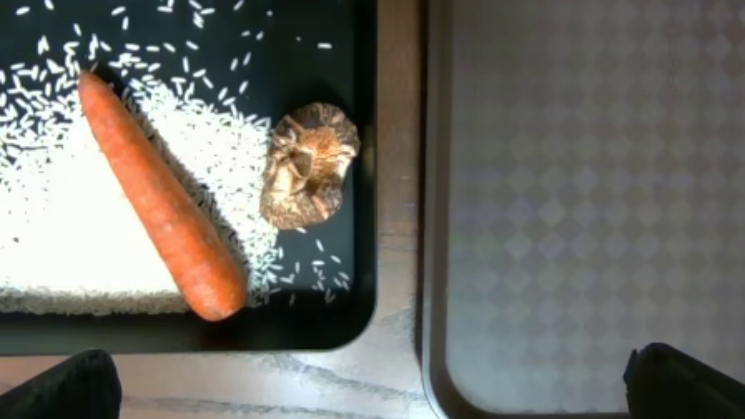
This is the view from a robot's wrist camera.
**Question:** In the approach direction, what's the distance between the fingertips and the orange carrot at (202,266)? A rough figure will do. Tell me briefly.
**Answer:** 14 cm.

**Question:** I need to center on the orange carrot at (202,266). Shift left or right? Tell me briefly.
**Answer:** Left, that's it.

